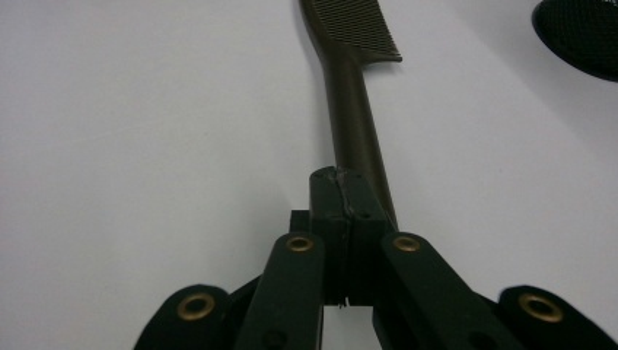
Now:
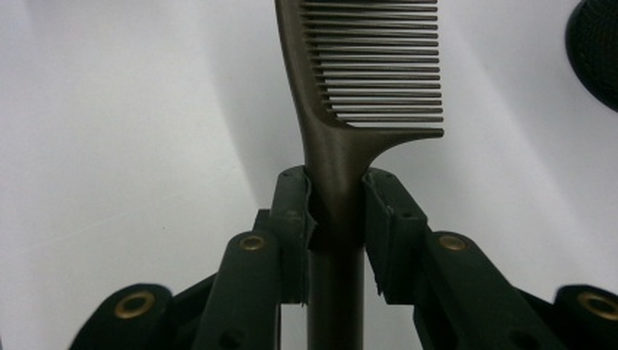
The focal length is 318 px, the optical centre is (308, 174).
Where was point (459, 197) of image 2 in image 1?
[482, 122]
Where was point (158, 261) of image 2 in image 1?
[194, 163]
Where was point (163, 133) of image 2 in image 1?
[203, 58]
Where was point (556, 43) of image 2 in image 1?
[526, 28]
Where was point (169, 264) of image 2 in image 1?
[207, 166]
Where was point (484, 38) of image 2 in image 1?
[474, 20]
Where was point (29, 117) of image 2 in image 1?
[57, 35]
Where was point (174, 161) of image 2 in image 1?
[213, 79]
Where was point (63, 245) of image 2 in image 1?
[81, 146]
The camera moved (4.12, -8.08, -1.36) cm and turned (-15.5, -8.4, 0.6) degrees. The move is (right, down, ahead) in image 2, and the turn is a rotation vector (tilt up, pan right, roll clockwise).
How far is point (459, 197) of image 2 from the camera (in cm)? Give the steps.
Match in image 1: (482, 122)
Lens distortion: small
With the camera's turn undone = (482, 122) rotated by (15.5, 8.4, -0.6) degrees = (568, 13)
Disparity in y = 13 - 197 = -184 px
Pixels from centre = 13 - 174 = -161 px
Depth = (focal length · move down - pixels from centre · move ahead) / disparity = (318 · (-8.08) - (-161) · (-1.36)) / (-184) = (-2569.44 - 218.96) / (-184) = -2788.4 / (-184) = 15.2 cm
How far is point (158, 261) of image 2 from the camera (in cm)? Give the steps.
Match in image 1: (194, 163)
Lens distortion: small
With the camera's turn undone = (194, 163) rotated by (15.5, 8.4, -0.6) degrees = (240, 77)
Disparity in y = 77 - 261 = -184 px
Pixels from centre = 77 - 174 = -97 px
Depth = (focal length · move down - pixels from centre · move ahead) / disparity = (318 · (-8.08) - (-97) · (-1.36)) / (-184) = (-2569.44 - 131.92) / (-184) = -2701.36 / (-184) = 14.7 cm
